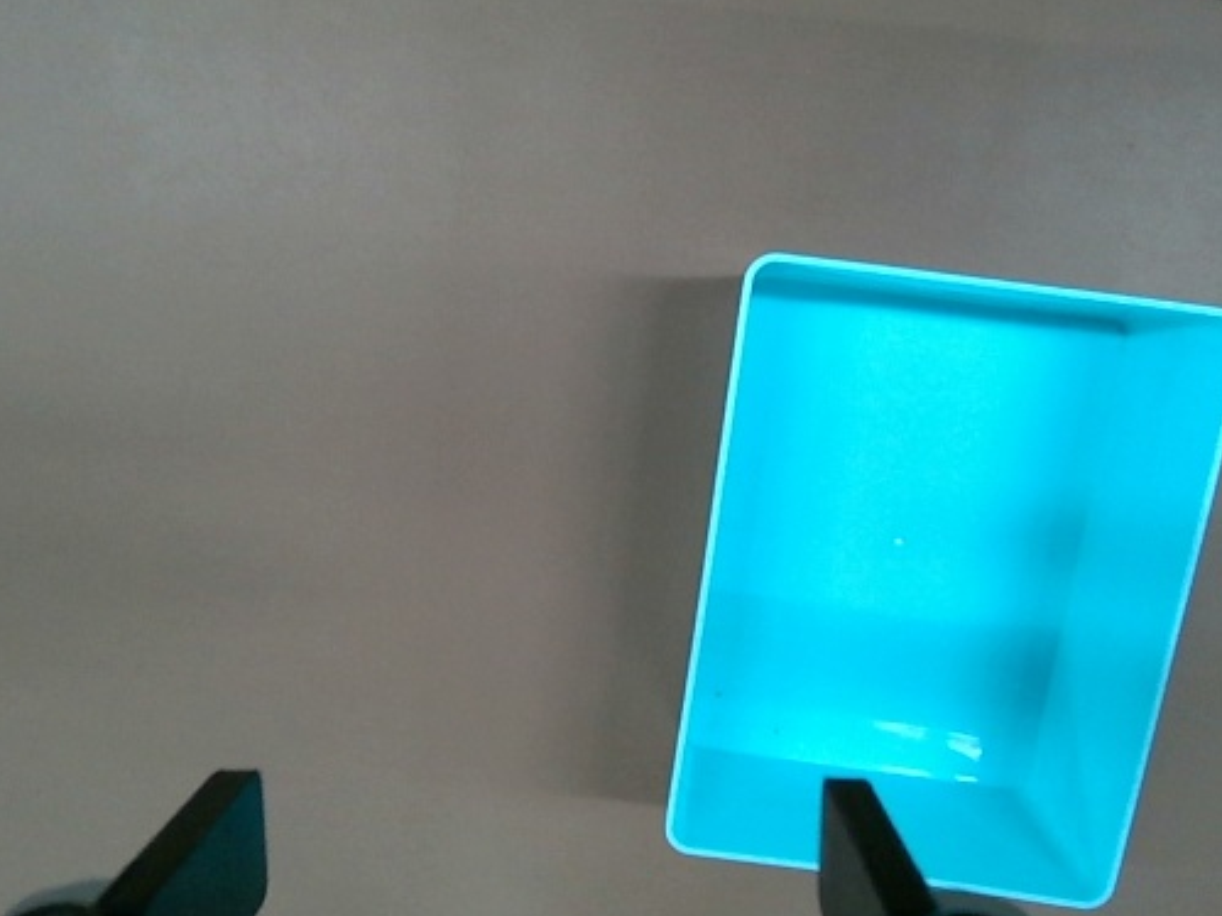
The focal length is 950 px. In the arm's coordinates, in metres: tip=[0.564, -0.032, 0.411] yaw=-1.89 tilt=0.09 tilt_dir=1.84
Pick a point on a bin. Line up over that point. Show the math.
Bin: at (1159, 593)
Spot straight below the gripper: (637, 442)
Error right in the image: about 0.257 m
Error up in the image: about -0.059 m
Image right, in the arm's axes = (cos(yaw), sin(yaw)) = (cos(-1.89), sin(-1.89)) = (-0.314, -0.949)
Image up, in the arm's axes = (-sin(yaw), cos(yaw)) = (0.949, -0.314)
Move = error right * image right + error up * image up = 0.257 * (-0.314, -0.949) + (-0.059) * (0.949, -0.314) = (-0.137, -0.225) m
New position = tip + move = (0.564, -0.032) + (-0.137, -0.225) = (0.427, -0.257) m
Distance to move = sqrt((-0.137)^2 + (-0.225)^2) = 0.263 m
Lined up already (within 0.02 m)? 0.263 >= 0.02, so no
